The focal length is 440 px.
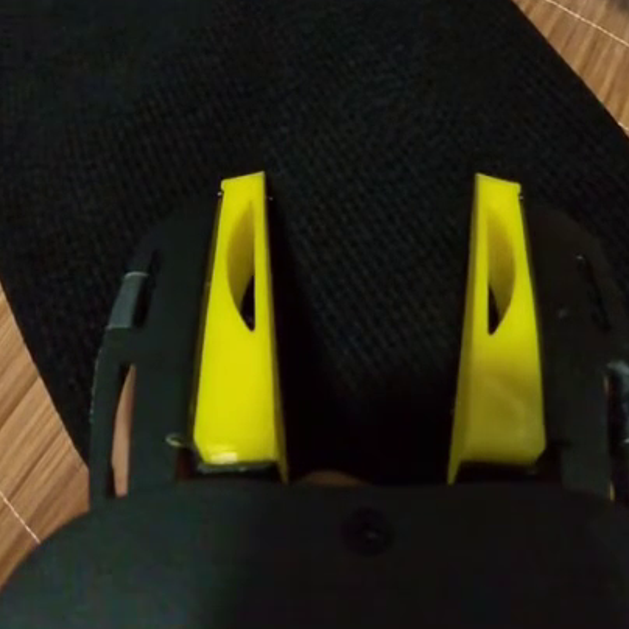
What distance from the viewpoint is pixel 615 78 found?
0.20m

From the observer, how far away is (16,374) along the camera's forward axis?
7.87 inches

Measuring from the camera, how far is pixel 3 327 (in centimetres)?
20.5

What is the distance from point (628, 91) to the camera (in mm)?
194

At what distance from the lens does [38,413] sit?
0.640 feet
